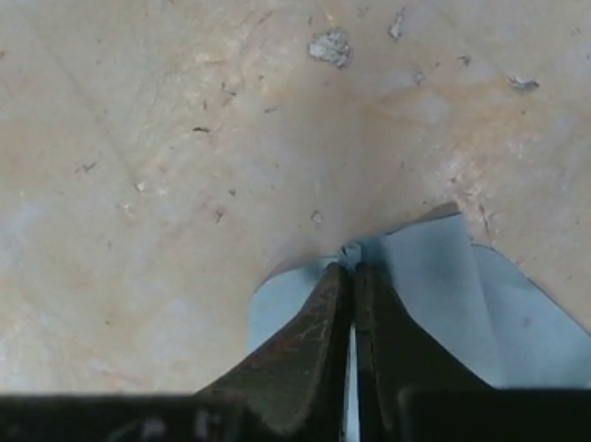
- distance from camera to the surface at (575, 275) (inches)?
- 6 inches.
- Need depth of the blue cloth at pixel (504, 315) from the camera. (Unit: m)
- 0.15 metres.
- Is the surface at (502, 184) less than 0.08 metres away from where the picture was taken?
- No.
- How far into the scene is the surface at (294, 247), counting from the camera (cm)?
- 15 centimetres.
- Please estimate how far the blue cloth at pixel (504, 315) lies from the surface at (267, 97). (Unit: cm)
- 8 centimetres.
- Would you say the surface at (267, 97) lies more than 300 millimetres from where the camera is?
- No.
